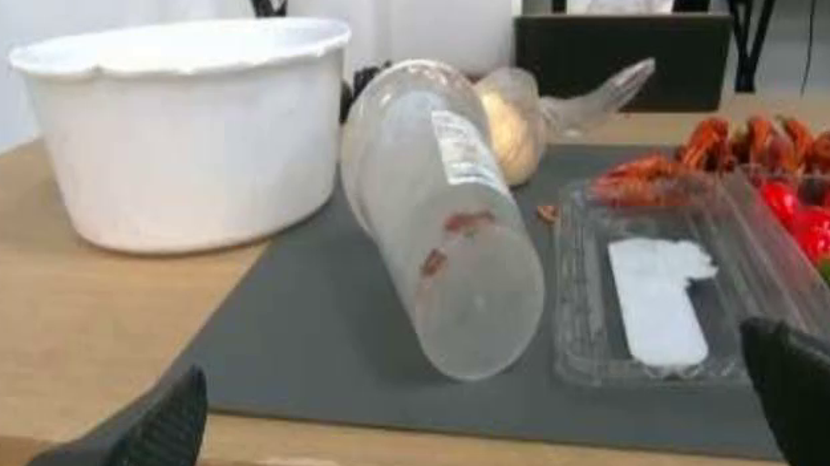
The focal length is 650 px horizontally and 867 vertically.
[INFO] viewer distance to the bottle (mm): 271
[INFO] width across the bottle (mm): 67
